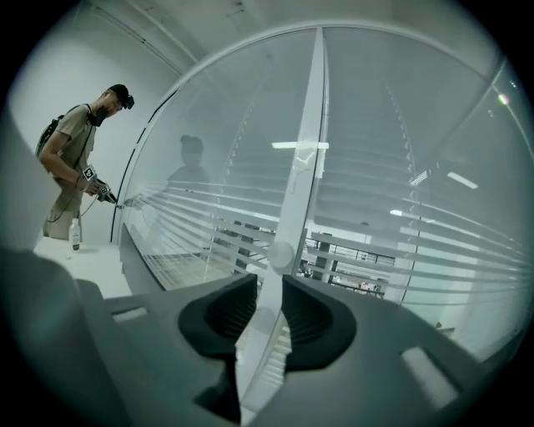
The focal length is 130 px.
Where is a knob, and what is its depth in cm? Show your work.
Pixel: (279, 253)
Endpoints: (279, 242), (283, 267)
Size in pixels = √((283 - 279)² + (267 - 242)²) = 25 px
Actual size ≈ 3.1 cm
Depth = focal length · actual size / size in pixels = 130 · 3.1 / 25 = 16.1 cm
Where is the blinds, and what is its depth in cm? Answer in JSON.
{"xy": [209, 218], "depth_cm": 25.3}
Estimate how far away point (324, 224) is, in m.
0.169
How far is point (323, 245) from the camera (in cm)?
16.2
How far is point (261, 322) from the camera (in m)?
0.151
